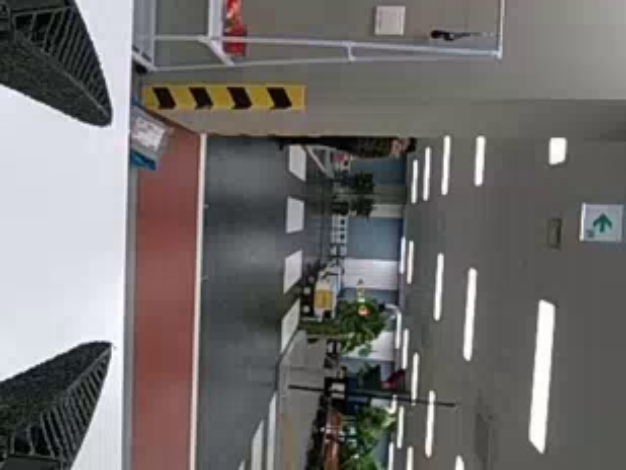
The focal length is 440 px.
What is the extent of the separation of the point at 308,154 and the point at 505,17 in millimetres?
7430

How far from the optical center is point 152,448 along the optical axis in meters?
2.471

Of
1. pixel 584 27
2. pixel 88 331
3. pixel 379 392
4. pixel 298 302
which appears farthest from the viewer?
pixel 298 302

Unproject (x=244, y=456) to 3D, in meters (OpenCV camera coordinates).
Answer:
(-0.741, 2.375, 4.642)

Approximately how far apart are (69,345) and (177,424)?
2.735 metres

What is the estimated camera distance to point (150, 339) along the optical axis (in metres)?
2.398

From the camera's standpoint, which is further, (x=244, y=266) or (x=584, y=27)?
(x=244, y=266)

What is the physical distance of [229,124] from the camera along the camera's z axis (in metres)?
2.451

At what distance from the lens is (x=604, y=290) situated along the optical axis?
3015mm

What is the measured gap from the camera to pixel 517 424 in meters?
4.395

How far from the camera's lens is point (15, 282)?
1.131 feet

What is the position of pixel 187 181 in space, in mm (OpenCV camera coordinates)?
(-824, -351, 2821)

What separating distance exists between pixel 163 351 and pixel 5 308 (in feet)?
7.890

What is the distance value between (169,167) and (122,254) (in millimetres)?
2166

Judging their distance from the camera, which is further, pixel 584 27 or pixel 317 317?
pixel 317 317

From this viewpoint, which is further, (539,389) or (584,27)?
(539,389)

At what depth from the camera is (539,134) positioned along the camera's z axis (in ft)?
8.184

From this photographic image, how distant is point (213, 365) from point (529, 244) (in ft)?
10.308

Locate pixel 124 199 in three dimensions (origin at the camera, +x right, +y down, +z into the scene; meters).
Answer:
(-0.220, -0.041, 0.497)

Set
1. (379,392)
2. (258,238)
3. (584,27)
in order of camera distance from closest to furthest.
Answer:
(584,27), (258,238), (379,392)

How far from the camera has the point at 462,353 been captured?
665.0cm

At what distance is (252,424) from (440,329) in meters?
4.606

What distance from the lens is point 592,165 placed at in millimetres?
3254
